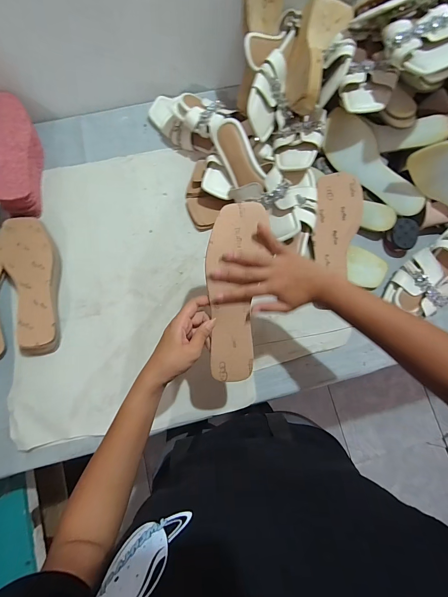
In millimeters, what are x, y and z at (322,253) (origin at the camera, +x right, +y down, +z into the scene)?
(185, -84, 550)

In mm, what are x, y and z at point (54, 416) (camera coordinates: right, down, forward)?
(-285, 199, 491)

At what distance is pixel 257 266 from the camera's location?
378 millimetres

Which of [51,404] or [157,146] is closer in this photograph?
[51,404]

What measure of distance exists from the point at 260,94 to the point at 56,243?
466 mm

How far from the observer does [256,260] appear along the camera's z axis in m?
0.379

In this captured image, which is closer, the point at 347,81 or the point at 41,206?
the point at 347,81

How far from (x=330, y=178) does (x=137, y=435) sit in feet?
1.782

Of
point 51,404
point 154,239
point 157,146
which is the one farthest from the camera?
point 157,146

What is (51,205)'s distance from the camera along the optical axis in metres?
0.599

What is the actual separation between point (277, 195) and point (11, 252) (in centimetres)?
48.6

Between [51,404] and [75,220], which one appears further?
[75,220]

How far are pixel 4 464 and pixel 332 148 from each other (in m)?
0.809

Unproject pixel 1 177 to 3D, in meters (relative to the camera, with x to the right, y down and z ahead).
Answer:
(-0.390, -0.213, 0.513)

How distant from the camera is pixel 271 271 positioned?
37.6cm

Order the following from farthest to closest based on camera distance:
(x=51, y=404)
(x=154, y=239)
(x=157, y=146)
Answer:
(x=157, y=146) → (x=154, y=239) → (x=51, y=404)

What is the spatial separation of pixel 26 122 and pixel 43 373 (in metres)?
0.476

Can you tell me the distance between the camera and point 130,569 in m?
0.174

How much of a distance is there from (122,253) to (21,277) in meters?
0.175

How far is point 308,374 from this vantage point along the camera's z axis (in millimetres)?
530

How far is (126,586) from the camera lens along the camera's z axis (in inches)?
6.54

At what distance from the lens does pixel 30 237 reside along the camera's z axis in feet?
1.766

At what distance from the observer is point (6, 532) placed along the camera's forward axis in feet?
1.890
